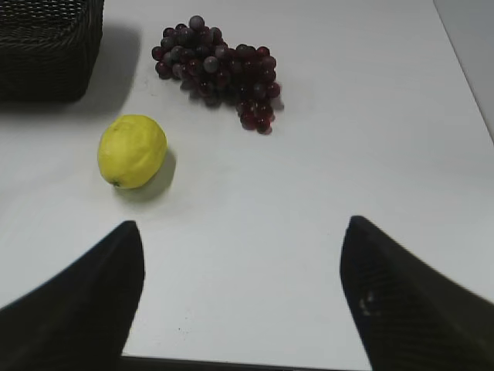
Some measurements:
The straight-line distance between the gripper tips and the grape at [216, 73] is 371 mm.
The straight-line distance between the gripper tips and the black basket at [47, 46] is 389 mm.
